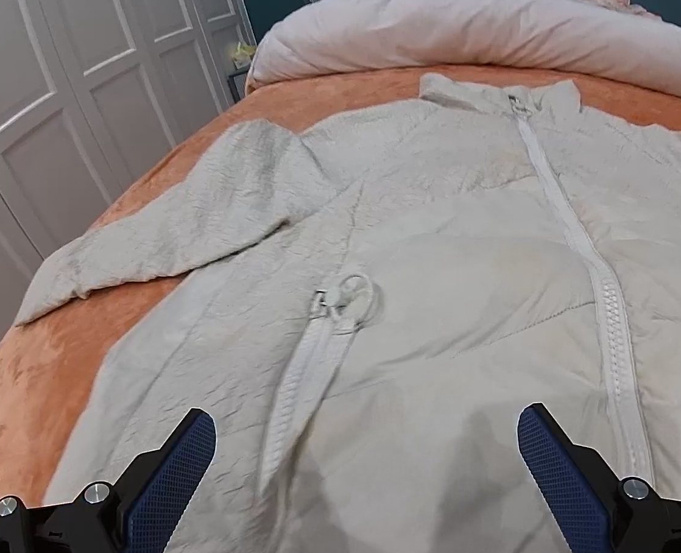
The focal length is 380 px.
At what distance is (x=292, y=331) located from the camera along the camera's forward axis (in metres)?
0.198

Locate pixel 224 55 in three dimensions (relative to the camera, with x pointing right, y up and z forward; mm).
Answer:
(-625, 1168, 1678)

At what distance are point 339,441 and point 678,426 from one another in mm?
147

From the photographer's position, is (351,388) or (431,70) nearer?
(351,388)

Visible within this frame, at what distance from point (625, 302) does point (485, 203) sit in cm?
13.3

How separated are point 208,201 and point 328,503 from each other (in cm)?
32.5

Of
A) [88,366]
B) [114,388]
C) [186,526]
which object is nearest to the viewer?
[186,526]

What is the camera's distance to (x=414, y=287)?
0.627 feet

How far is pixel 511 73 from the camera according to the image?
668 mm

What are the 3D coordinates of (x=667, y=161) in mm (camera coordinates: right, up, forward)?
(342, 133, 276)

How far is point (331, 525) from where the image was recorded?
0.115 meters

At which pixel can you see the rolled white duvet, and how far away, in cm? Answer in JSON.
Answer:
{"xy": [519, 31], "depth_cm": 63.2}

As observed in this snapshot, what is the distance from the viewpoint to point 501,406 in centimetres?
13.4

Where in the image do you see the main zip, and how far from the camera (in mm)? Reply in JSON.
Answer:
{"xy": [592, 262], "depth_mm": 179}

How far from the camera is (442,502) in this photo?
112 mm

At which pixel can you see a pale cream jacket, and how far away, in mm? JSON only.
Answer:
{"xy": [427, 276], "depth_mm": 194}

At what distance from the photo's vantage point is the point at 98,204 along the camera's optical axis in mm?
1102

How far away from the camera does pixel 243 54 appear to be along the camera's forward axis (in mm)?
1765

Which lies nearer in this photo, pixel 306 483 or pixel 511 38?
pixel 306 483

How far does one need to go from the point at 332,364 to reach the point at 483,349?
69 mm
